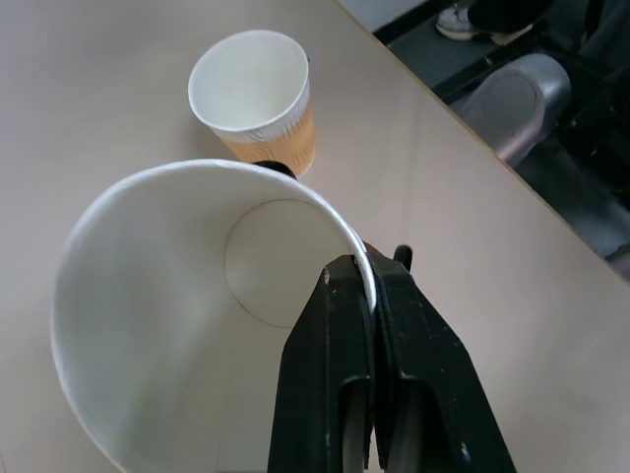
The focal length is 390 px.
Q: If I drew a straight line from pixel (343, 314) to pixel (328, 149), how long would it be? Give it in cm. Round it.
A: 24 cm
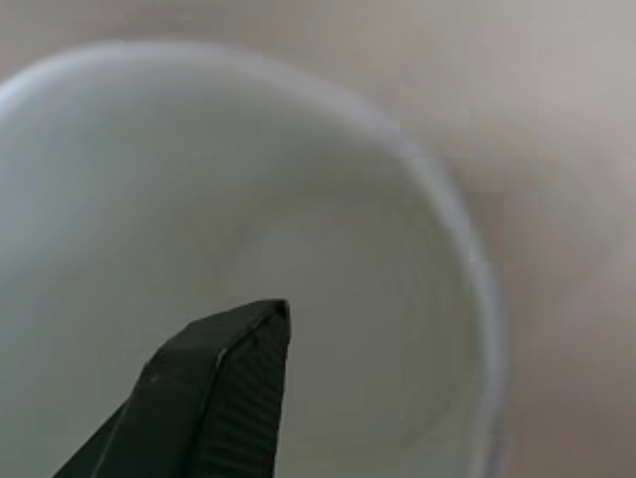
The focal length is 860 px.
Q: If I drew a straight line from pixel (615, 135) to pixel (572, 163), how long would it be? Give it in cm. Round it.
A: 1 cm
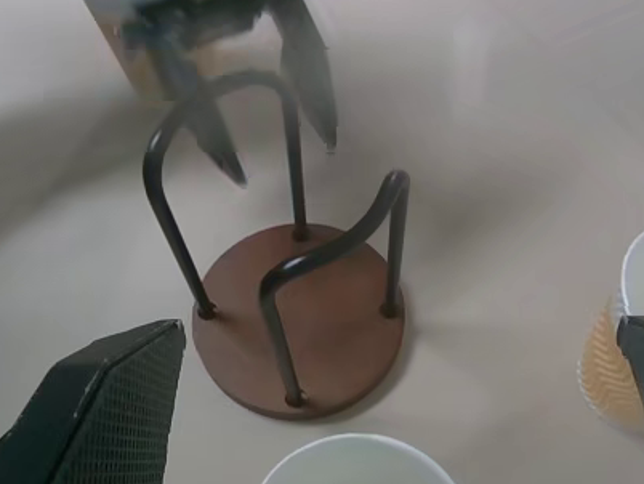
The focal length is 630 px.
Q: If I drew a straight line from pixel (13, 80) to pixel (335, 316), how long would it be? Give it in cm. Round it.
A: 26 cm
